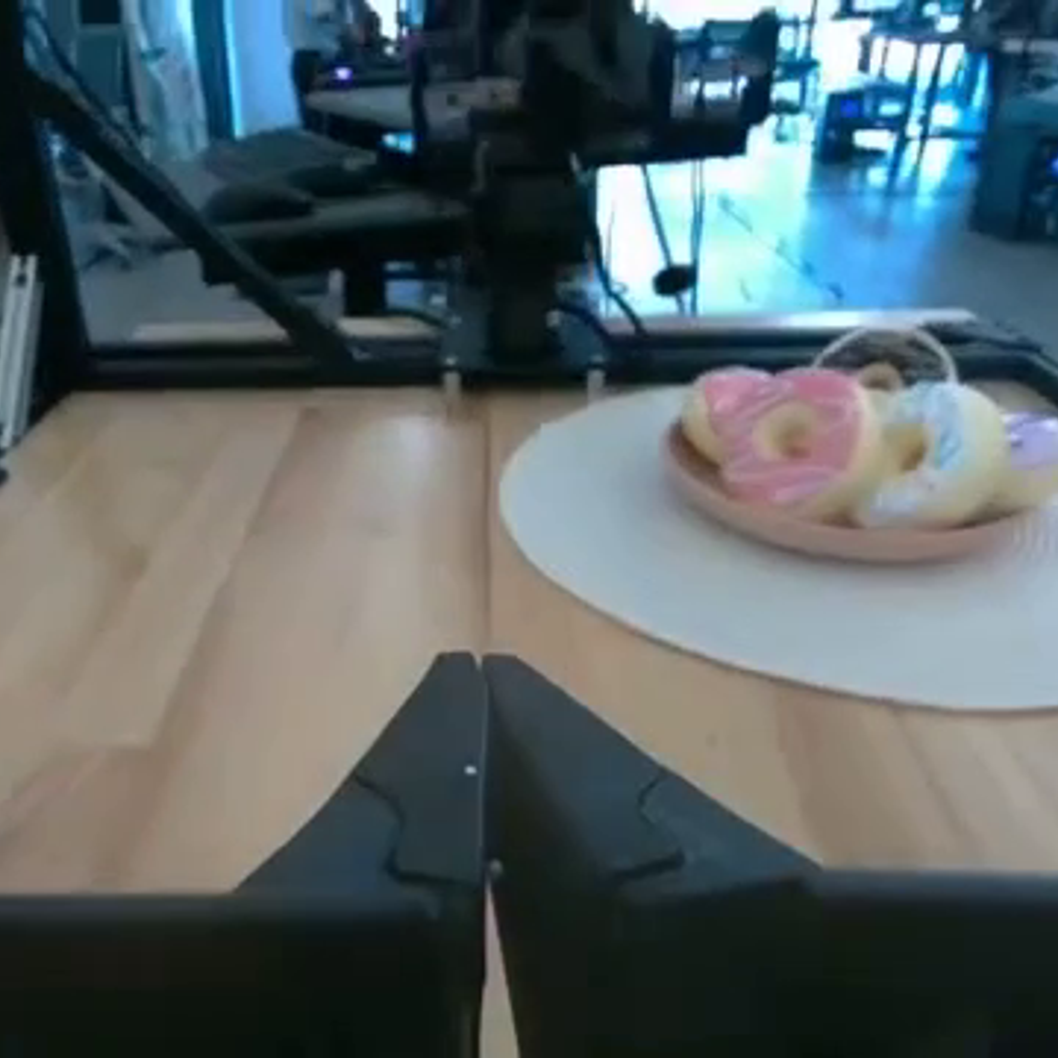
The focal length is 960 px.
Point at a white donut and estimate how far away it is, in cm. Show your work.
Position in the image: (944, 430)
Opposite edges: (918, 527), (959, 386)
Apparent size = √((959 − 918)² + (527 − 386)²) = 147 px
Actual size ≈ 7.1 cm
Distance = focal length × actual size / apparent size = 960 × 7.1 / 147 = 46.4 cm
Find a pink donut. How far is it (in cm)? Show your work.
Position in the image: (794, 427)
Opposite edges: (721, 443), (874, 443)
Apparent size = 874 − 721 = 153 px
Actual size ≈ 7.7 cm
Distance = focal length × actual size / apparent size = 960 × 7.7 / 153 = 48.3 cm
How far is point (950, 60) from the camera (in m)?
4.502
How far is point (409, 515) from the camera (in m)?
0.546
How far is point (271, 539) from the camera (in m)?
0.529
